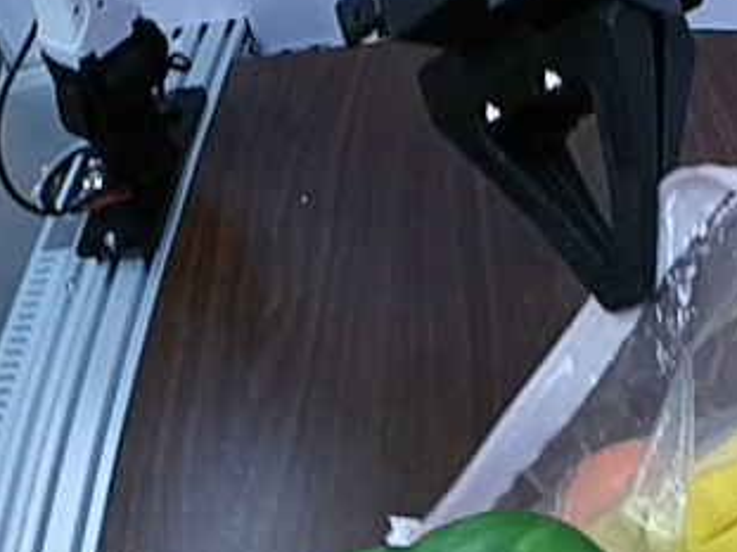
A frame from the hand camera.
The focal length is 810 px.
| camera range to the point at <318, 328> | 53.0 cm |
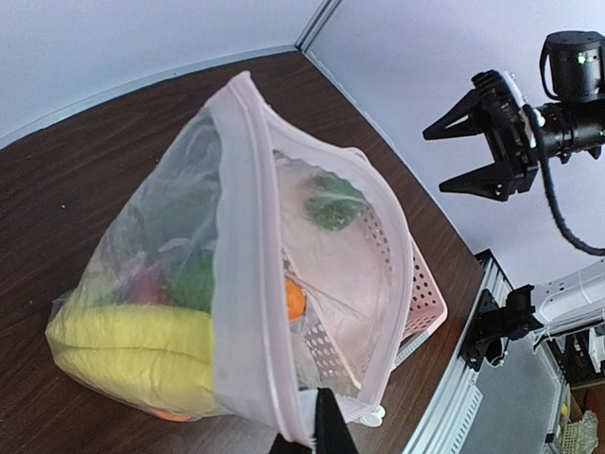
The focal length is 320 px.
| camera range to the point at <500, 435> | 50.8 cm |
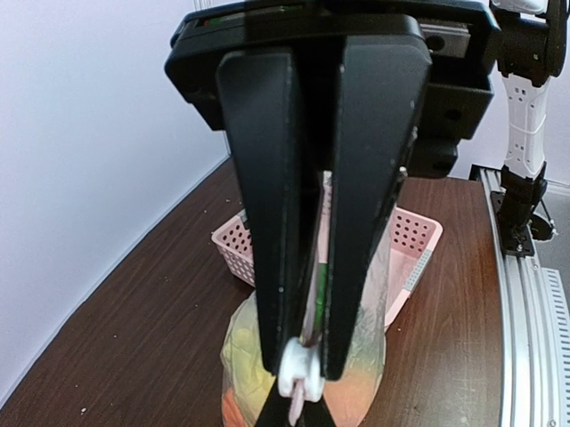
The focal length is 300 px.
| camera range to the point at <522, 52> | 23.9 cm |
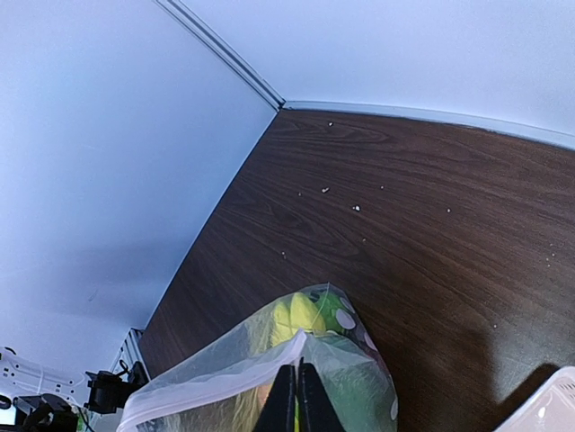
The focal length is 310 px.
| camera range to the point at <366, 92> | 52.0 cm |
